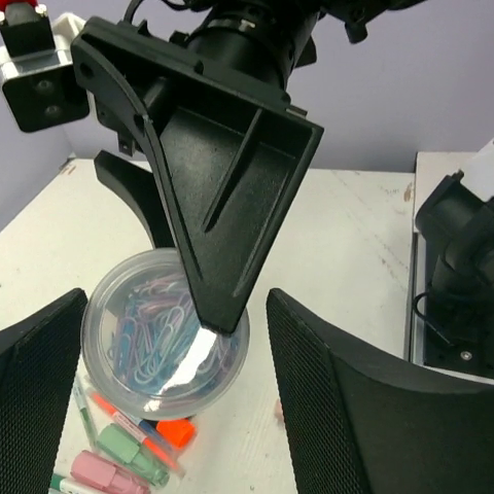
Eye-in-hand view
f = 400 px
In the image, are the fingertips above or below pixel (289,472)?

above

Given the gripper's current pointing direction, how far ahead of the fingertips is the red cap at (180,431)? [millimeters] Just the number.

51

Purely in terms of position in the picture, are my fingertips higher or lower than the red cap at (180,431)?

higher

